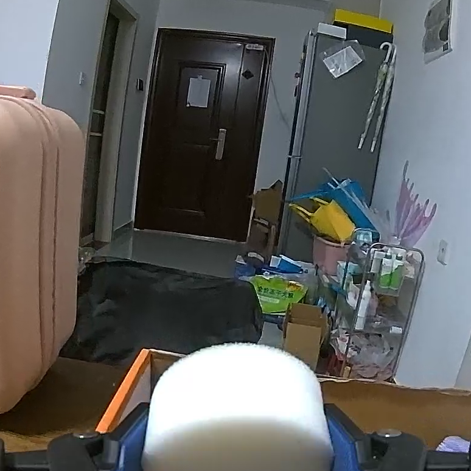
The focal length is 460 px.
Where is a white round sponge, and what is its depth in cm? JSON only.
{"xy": [236, 441], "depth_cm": 11.7}
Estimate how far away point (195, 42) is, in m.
4.054
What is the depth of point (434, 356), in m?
1.596
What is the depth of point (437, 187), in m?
1.750
